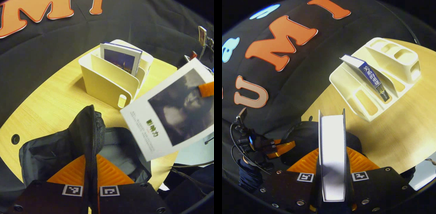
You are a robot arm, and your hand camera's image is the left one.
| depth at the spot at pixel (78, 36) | 52 centimetres. |
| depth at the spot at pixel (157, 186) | 29 centimetres. |
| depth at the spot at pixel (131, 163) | 31 centimetres. |
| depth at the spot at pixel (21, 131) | 38 centimetres. |
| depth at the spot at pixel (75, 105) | 48 centimetres. |
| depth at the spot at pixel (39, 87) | 53 centimetres. |
